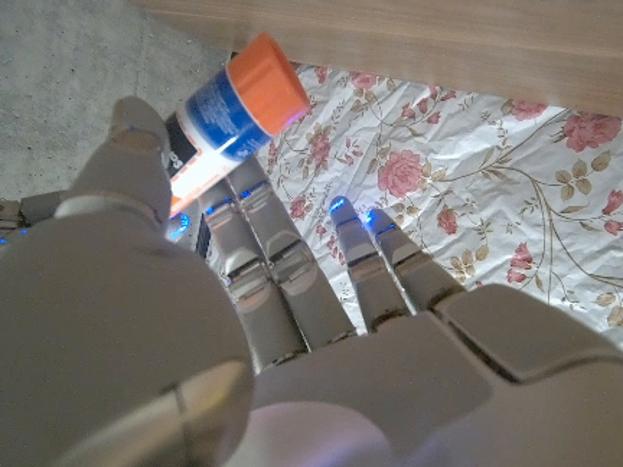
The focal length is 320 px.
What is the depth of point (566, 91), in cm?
39.5
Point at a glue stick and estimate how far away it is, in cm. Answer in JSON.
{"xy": [242, 107], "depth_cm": 10.2}
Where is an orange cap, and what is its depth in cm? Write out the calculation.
Location: (261, 75)
Opposite edges: (242, 102), (292, 68)
Apparent span = sqrt((292 - 242)^2 + (102 - 68)^2) = 60 px
Real span: about 1.8 cm
Distance = focal length * real span / apparent span = 320 * 1.8 / 60 = 9.6 cm
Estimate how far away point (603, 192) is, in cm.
42.1
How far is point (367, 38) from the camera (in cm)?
43.8
